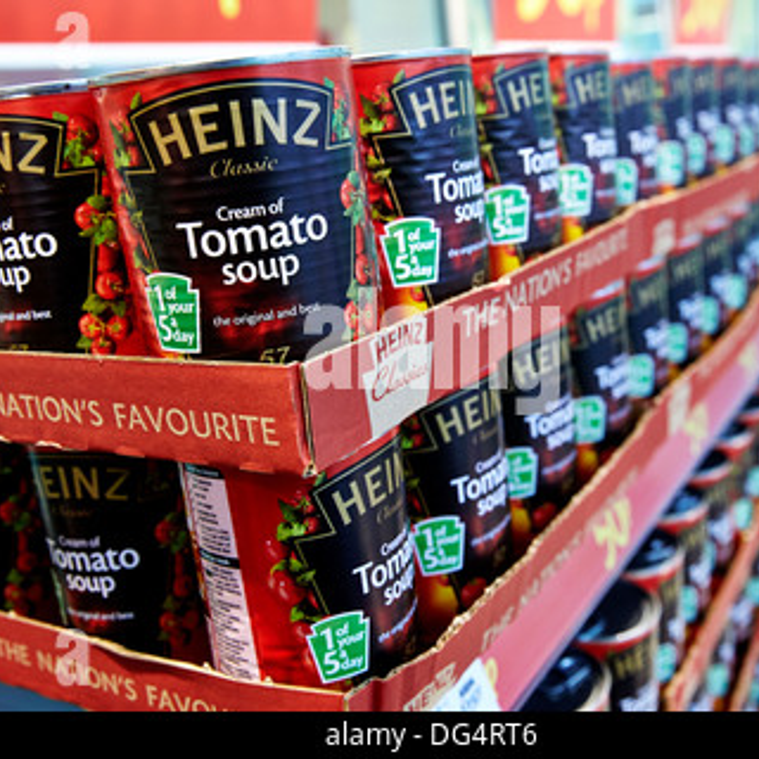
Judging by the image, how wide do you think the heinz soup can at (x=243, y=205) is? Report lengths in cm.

7.1 cm

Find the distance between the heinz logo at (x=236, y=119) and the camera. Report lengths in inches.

15.0 in

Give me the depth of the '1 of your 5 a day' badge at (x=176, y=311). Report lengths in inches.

15.6 in

